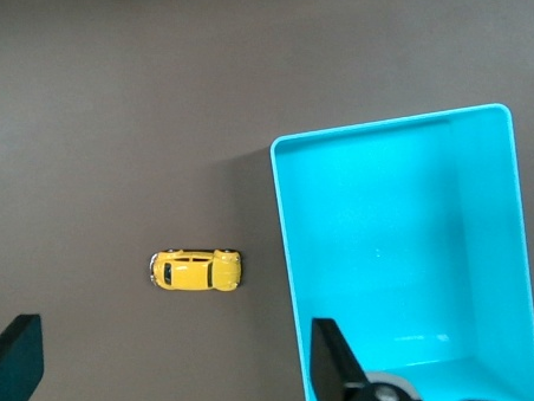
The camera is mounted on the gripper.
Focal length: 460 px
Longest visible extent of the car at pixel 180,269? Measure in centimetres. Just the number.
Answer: 10.8
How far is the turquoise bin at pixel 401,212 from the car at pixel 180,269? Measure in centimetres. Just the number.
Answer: 27.6
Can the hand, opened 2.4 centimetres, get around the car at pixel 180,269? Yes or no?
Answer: No
